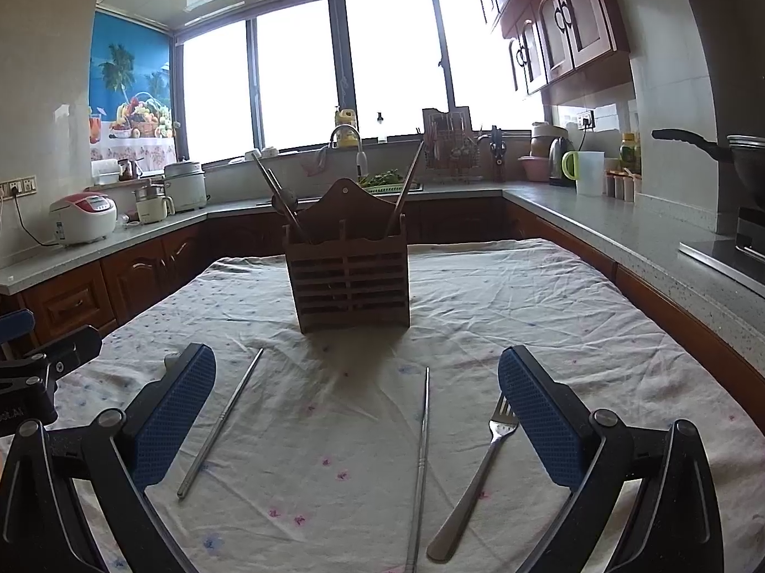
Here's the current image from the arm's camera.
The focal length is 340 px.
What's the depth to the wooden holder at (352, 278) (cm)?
About 40.6 centimetres
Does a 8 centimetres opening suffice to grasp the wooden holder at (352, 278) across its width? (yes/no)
No
